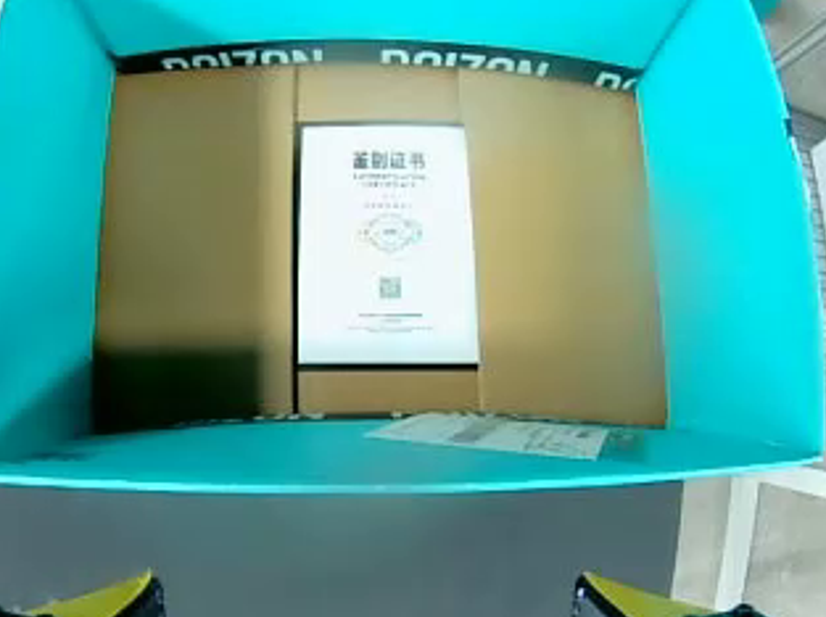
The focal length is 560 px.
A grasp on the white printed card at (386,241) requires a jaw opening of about 11.2 centimeters.
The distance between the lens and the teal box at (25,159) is 24.0 centimeters.
